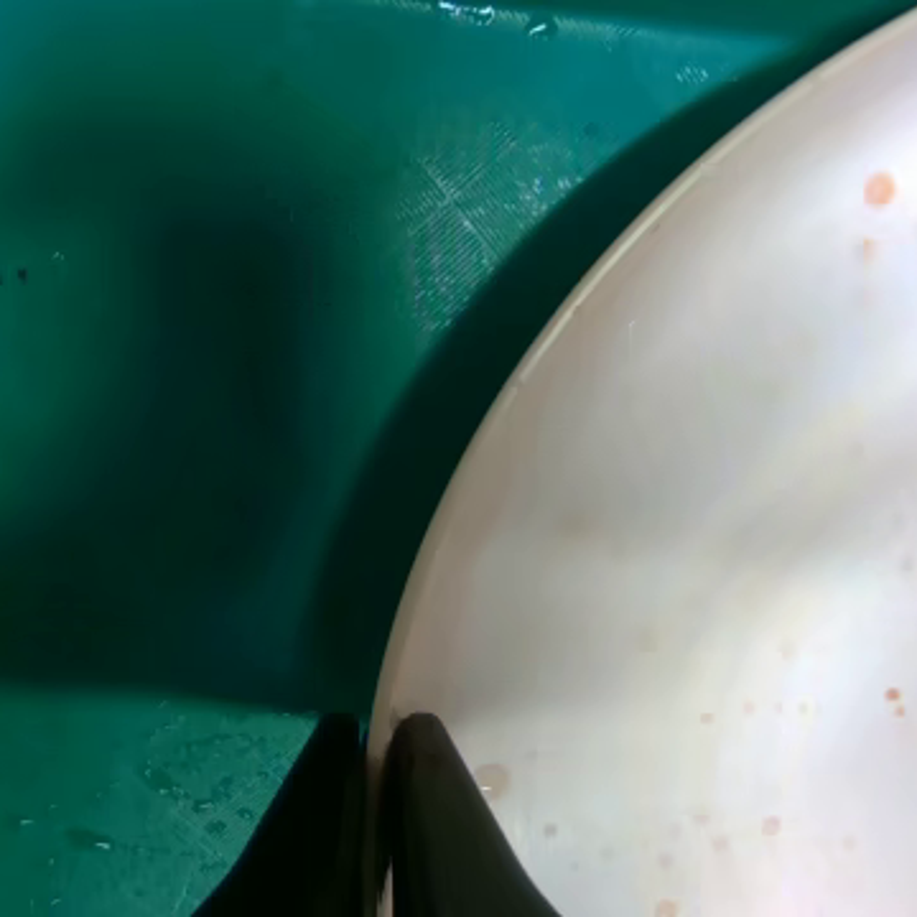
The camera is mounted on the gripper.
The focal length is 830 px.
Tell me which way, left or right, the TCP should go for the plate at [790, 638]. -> right
